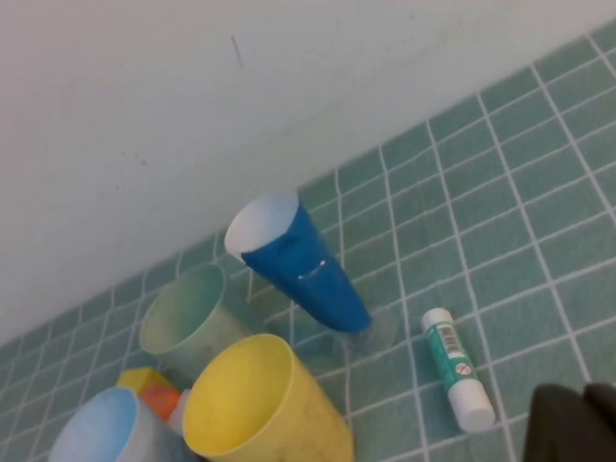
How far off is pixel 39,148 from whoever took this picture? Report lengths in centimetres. 66.4
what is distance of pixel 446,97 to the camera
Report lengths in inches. 24.7
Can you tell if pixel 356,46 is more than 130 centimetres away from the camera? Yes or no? No.
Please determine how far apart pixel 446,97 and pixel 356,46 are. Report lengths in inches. 3.9
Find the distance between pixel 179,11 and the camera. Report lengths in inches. 22.7
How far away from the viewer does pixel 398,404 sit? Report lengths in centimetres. 42.5
